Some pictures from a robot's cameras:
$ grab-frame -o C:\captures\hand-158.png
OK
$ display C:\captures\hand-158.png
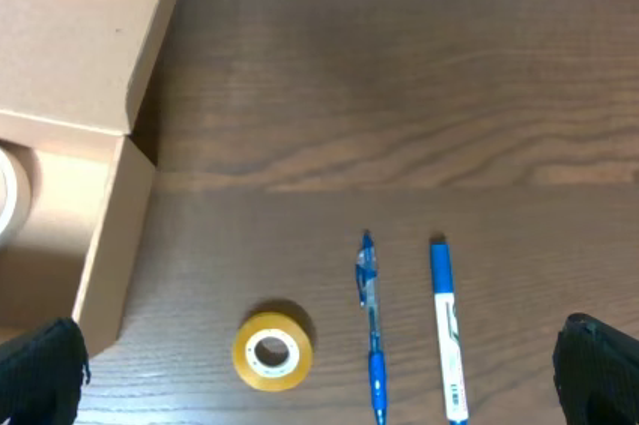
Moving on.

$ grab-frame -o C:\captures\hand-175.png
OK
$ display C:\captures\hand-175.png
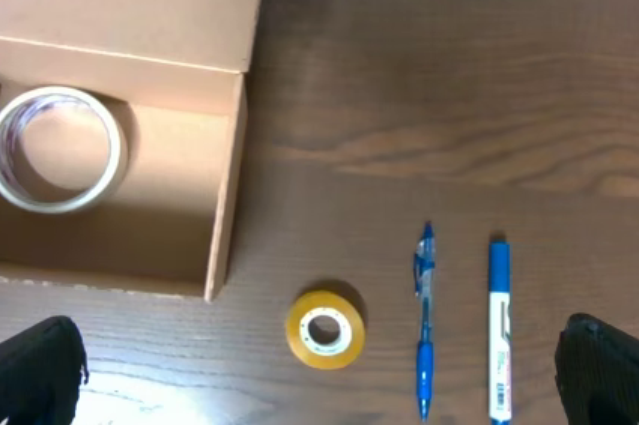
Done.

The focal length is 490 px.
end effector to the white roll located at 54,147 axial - 26.4 centimetres
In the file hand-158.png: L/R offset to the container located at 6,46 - 18.9 centimetres to the left
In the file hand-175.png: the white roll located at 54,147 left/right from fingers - 19.6 centimetres to the left
